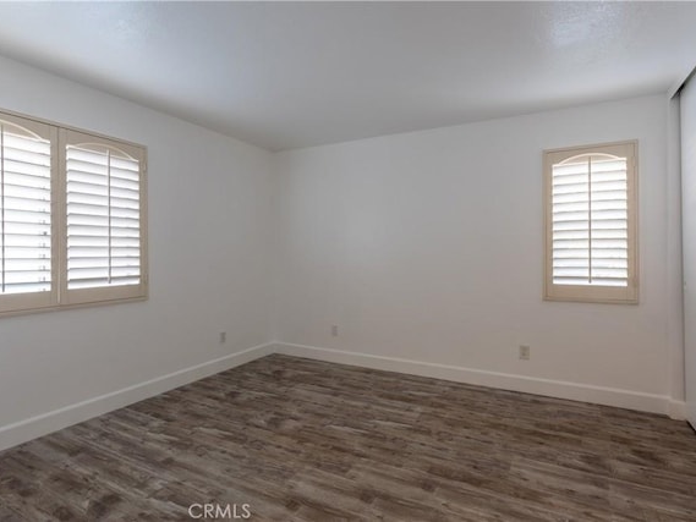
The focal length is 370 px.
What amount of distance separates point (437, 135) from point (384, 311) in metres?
2.02

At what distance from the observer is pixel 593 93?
2974mm

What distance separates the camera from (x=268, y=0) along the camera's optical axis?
77.1 inches

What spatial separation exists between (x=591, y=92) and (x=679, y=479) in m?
2.80

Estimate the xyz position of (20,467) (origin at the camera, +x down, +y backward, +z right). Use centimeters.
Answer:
(129, -240, -204)

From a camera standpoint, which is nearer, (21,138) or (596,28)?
(596,28)

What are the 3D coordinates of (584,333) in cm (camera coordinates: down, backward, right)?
(65, -323, 212)

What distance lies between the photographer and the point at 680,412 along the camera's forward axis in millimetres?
2836

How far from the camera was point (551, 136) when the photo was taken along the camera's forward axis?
3.35 m

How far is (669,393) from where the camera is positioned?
292 centimetres

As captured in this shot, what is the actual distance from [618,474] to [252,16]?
3418mm

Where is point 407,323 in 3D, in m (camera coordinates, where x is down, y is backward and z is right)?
(0.69, -4.09, 0.67)

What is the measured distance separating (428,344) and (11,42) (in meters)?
4.07

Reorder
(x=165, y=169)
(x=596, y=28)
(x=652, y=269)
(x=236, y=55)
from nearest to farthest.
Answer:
1. (x=596, y=28)
2. (x=236, y=55)
3. (x=652, y=269)
4. (x=165, y=169)

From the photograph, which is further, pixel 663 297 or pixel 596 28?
pixel 663 297

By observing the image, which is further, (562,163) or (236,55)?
(562,163)

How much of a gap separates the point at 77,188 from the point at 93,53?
103cm

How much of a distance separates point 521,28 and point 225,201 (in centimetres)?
332

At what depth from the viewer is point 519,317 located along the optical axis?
3.50m

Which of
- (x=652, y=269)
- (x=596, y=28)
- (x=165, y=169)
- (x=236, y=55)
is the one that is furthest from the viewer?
(x=165, y=169)

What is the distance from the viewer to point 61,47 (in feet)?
8.12

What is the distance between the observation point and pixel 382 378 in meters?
3.94

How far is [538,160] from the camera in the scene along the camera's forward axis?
3.40 m
